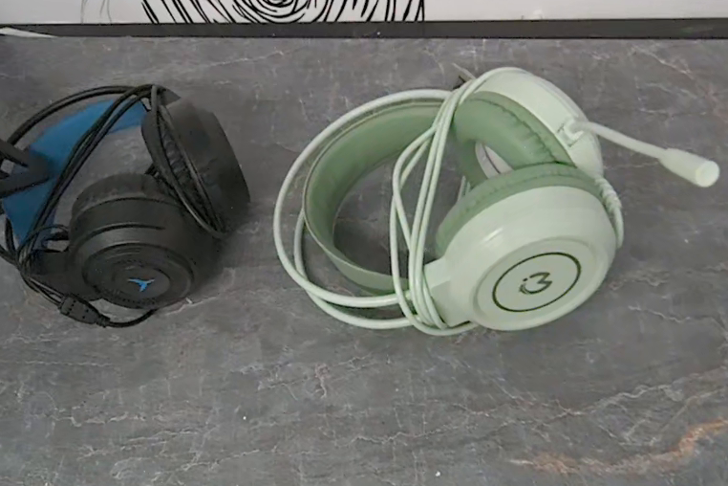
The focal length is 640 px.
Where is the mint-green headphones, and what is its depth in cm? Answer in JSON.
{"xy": [512, 261], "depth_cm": 35.1}
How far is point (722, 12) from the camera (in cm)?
50.5
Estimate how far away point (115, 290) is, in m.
0.461
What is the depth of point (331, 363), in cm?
44.5
